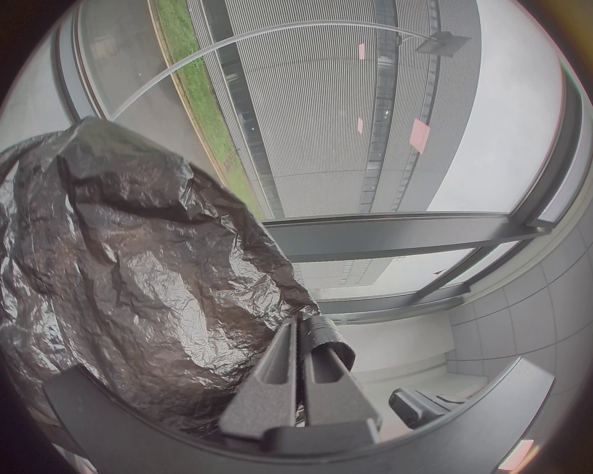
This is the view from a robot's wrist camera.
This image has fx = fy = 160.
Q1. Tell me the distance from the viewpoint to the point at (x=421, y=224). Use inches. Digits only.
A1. 25.3

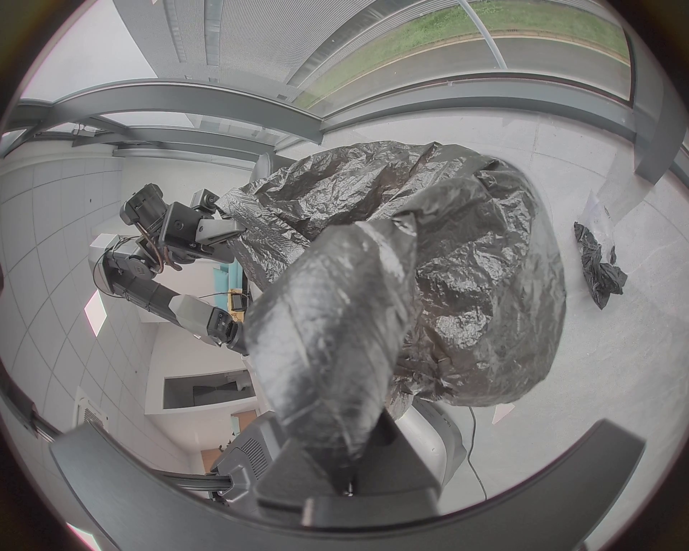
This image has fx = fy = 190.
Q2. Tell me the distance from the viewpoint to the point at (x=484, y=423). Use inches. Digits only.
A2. 13.5

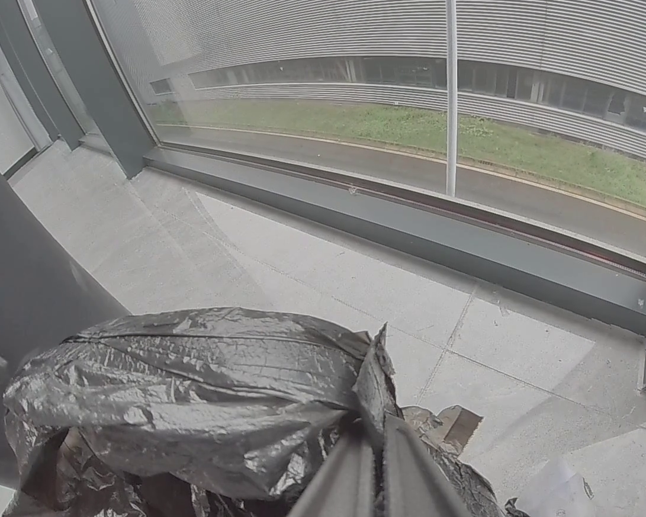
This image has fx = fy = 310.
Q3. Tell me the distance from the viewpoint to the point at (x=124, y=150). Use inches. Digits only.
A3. 38.3

